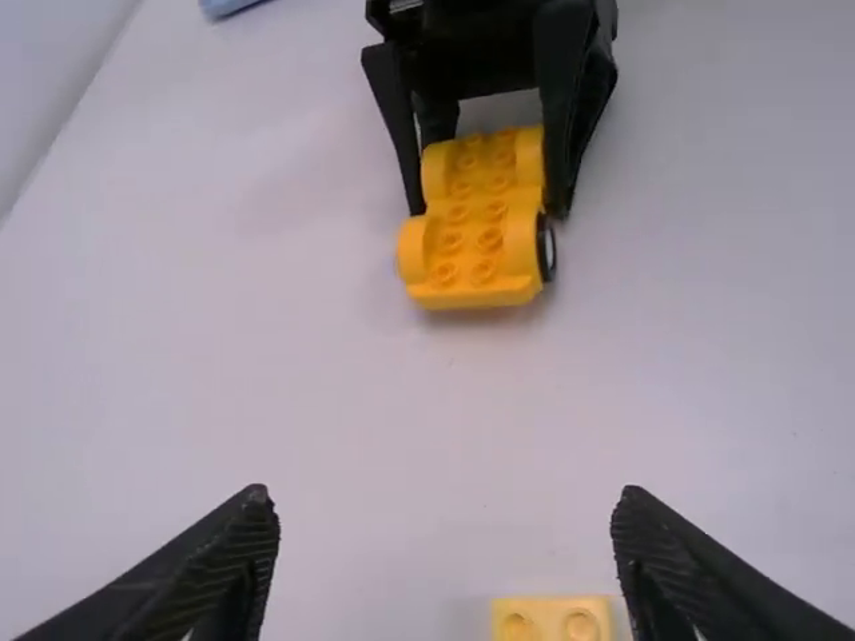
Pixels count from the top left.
<question>how do i move the hand so it points straight at the yellow block at <468, 254>, left/right and up/down
A rough figure will do.</question>
<answer>right 1cm / up 1cm</answer>
<question>How far must I push the gripper forward so the fingertips line up with the yellow block at <468, 254>? A rough figure will do.</question>
<answer>approximately 13cm</answer>
